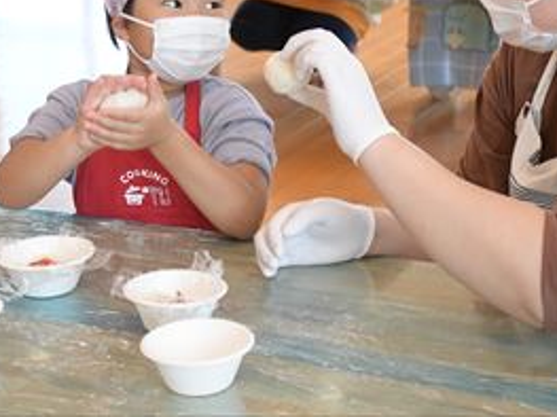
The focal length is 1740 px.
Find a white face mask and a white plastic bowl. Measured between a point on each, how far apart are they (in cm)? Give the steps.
White face mask: pixel (522, 17), depth ≈ 214.0 cm
White plastic bowl: pixel (198, 354), depth ≈ 187.9 cm
Offset in the image plane ≈ 53.4 cm
Depth offset = 214.0 − 187.9 = 26.1 cm
Straight-line distance = √(offset in the image plane² + depth offset²) = √(53.4² + 26.1²) = 59.4 cm
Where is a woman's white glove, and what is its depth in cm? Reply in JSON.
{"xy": [337, 89], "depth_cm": 199.4}
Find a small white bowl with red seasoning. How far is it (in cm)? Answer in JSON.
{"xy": [45, 263], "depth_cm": 210.4}
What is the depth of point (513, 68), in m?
2.390
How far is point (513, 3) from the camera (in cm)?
213.4
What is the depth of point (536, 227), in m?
1.895
